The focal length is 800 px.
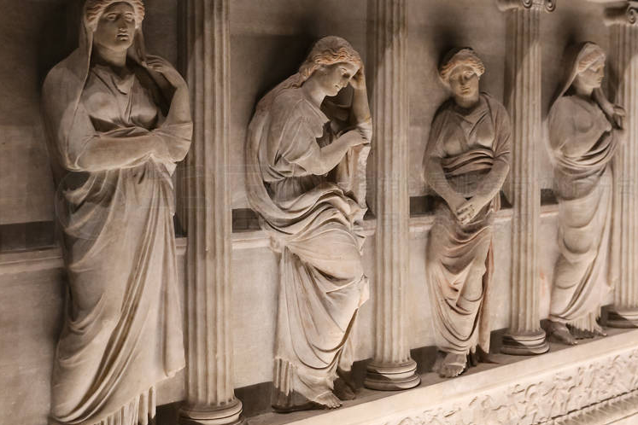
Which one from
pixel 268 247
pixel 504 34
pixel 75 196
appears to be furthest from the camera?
pixel 504 34

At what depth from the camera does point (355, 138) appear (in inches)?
194

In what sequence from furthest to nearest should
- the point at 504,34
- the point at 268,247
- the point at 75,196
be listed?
the point at 504,34
the point at 268,247
the point at 75,196

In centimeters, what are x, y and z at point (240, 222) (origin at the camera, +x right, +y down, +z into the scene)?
(-46, 6, 471)

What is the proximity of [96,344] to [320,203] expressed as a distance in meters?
1.53

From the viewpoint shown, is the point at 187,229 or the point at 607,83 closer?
the point at 187,229

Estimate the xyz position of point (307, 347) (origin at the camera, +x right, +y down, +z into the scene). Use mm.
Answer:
(-72, 821, 4860)

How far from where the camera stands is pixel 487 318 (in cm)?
578

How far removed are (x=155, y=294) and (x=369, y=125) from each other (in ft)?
5.66

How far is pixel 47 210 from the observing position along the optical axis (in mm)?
4038

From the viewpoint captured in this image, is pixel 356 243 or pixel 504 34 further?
pixel 504 34

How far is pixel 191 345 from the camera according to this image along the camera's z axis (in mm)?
4482

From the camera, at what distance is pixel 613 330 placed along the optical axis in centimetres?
678

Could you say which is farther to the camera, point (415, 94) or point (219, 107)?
point (415, 94)

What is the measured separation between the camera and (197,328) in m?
4.47

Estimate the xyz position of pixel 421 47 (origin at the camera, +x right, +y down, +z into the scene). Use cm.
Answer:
(72, -115, 554)

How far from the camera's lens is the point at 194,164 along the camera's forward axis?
4418 millimetres

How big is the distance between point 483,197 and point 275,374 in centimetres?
191

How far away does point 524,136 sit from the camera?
6028 mm

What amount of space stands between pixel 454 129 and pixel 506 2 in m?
1.14

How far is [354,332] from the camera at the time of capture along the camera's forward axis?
5165mm

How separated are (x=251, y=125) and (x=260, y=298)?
1034mm

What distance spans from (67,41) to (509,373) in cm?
381
